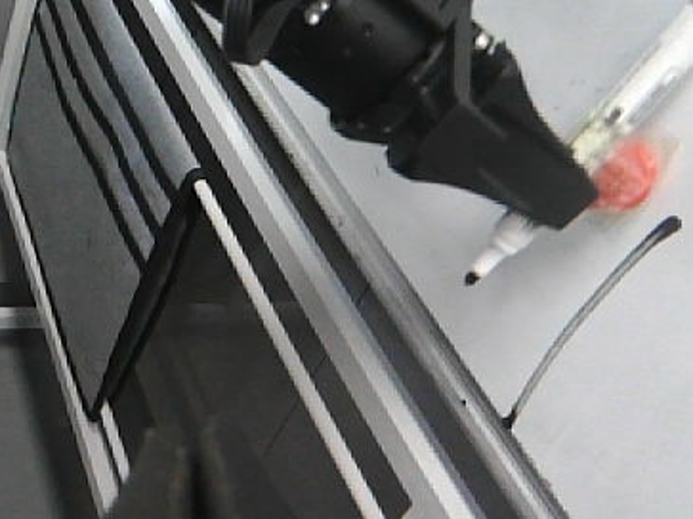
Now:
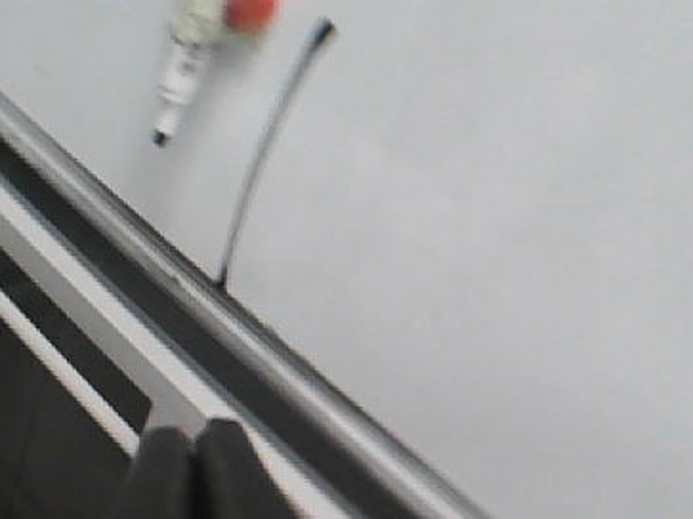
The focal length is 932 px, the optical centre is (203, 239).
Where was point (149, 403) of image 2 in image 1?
[409, 502]
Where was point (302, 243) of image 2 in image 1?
[599, 415]
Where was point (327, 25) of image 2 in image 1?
[676, 223]
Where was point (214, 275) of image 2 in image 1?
[503, 412]
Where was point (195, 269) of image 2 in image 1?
[485, 400]
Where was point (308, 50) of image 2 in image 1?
[652, 240]
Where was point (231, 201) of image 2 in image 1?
[537, 352]
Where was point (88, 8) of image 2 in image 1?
hidden
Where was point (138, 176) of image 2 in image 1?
[449, 297]
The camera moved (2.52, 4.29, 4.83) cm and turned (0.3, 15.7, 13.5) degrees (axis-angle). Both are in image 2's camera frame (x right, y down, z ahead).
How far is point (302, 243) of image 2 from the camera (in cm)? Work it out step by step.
Match in image 1: (599, 415)
Lens distortion: small
With the camera's turn undone = (599, 415) rotated by (-0.3, -15.7, -13.5) degrees = (353, 345)
Shift in y = 345 − 243 = 102 px
Pixels from centre = 345 − 239 = 106 px
Depth = (focal length × move down − pixels from centre × move ahead) ÷ shift = (932 × 4.29 − 106 × 4.83) ÷ 102 = (3998.28 − 511.98) ÷ 102 = 3486.3 ÷ 102 = 34.2 cm
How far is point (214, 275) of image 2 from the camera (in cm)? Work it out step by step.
Match in image 1: (503, 412)
Lens distortion: small
With the camera's turn undone = (503, 412) rotated by (-0.3, -15.7, -13.5) degrees = (271, 366)
Shift in y = 366 − 275 = 91 px
Pixels from centre = 366 − 239 = 127 px
Depth = (focal length × move down − pixels from centre × move ahead) ÷ shift = (932 × 4.29 − 127 × 4.83) ÷ 91 = (3998.28 − 613.41) ÷ 91 = 3384.87 ÷ 91 = 37.2 cm
